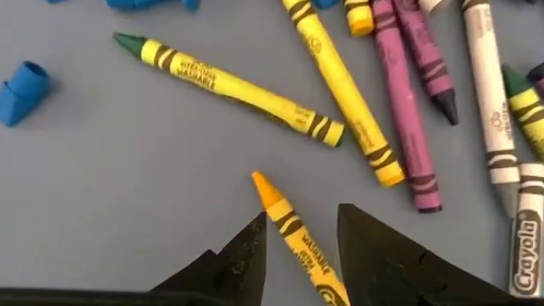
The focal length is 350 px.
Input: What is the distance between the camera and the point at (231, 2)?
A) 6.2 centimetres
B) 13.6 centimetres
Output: B)
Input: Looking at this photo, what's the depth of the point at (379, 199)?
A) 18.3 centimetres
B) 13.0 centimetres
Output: B)
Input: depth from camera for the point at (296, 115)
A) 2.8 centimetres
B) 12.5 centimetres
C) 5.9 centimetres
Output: B)
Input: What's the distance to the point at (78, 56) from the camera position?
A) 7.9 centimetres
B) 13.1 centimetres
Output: B)
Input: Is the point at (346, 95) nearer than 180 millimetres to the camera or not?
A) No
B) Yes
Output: B)
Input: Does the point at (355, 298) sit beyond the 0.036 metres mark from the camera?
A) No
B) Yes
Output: B)
